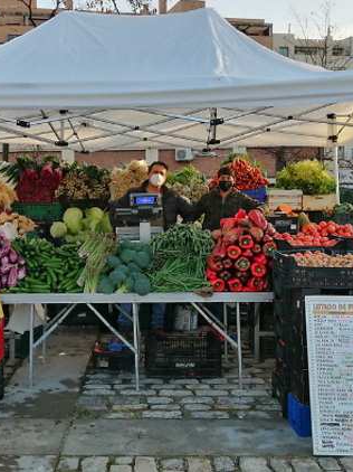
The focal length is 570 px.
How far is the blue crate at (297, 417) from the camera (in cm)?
461.3
